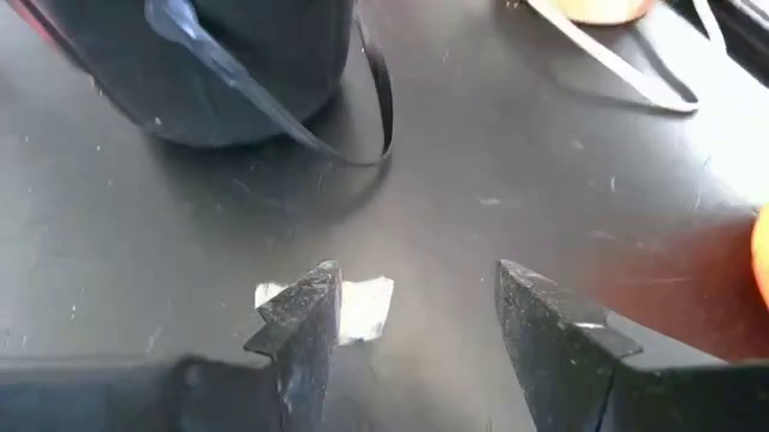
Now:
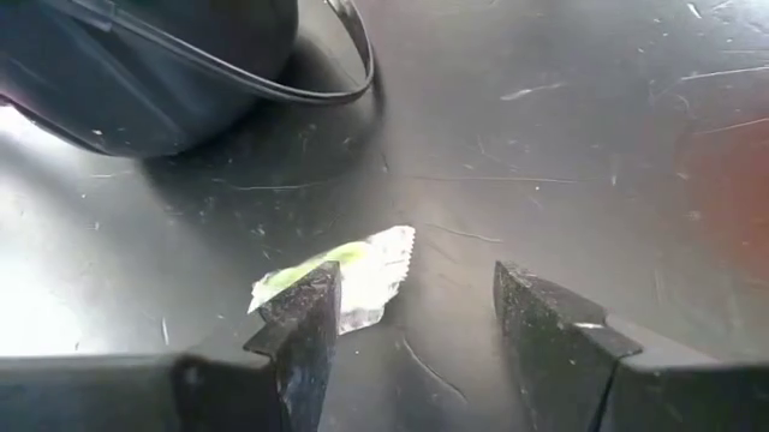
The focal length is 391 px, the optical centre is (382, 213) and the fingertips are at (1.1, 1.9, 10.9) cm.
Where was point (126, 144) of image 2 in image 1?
[161, 124]
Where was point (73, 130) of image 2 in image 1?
[129, 104]
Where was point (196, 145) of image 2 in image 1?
[226, 146]
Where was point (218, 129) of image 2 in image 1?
[253, 143]
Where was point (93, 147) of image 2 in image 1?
[135, 118]
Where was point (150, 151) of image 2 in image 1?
[178, 137]
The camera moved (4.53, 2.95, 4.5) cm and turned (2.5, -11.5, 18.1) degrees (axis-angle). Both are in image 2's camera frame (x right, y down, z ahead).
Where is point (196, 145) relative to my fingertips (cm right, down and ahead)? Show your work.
In image 1: (226, 146)
Lens distortion: small
With the camera's turn undone = (226, 146) rotated by (-2.5, 11.5, -18.1) degrees = (301, 203)
Shift in x = 301 - 196 = 105 px
Pixels from centre = 301 - 382 = -81 px
Depth = (focal length × move right - pixels from centre × move ahead) / shift = (391 × 4.53 - (-81) × 4.5) / 105 = (1771.23 - (-364.5)) / 105 = 2135.73 / 105 = 20.3 cm
Right of the camera = (x - centre x) × depth / focal length = (196 - 382) × 20.3 / 391 = -9.7 cm
Down from the camera = (y - centre y) × depth / focal length = (145 - 213) × 20.3 / 391 = -3.5 cm
Offset = (right, down, depth) - fingertips = (-9.7, -3.5, 20.3) - (1.1, 1.9, 10.9) = (-10.8, -5.4, 9.4) cm
If I closed now, would that point be between the fingertips? no
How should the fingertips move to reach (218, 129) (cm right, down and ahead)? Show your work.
In image 1: (253, 143)
Lens distortion: small
With the camera's turn undone = (253, 143) rotated by (-2.5, 11.5, -18.1) degrees = (323, 192)
Shift in x = 323 - 218 = 105 px
Pixels from centre = 323 - 382 = -59 px
Depth = (focal length × move right - pixels from centre × move ahead) / shift = (391 × 4.53 - (-59) × 4.5) / 105 = (1771.23 - (-265.5)) / 105 = 2036.73 / 105 = 19.4 cm
Right of the camera = (x - centre x) × depth / focal length = (218 - 382) × 19.4 / 391 = -8.1 cm
Down from the camera = (y - centre y) × depth / focal length = (129 - 213) × 19.4 / 391 = -4.2 cm
Offset = (right, down, depth) - fingertips = (-8.1, -4.2, 19.4) - (1.1, 1.9, 10.9) = (-9.2, -6.1, 8.5) cm
If I closed now, would that point be between the fingertips? no
